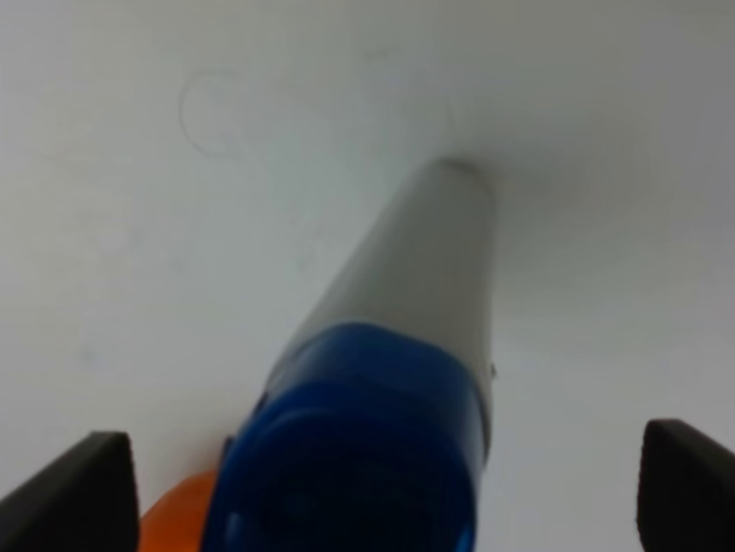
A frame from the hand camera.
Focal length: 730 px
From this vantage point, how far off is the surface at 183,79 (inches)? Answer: 9.3 inches.
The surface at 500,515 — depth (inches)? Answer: 11.2 inches.
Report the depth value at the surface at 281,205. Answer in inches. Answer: 9.8 inches.
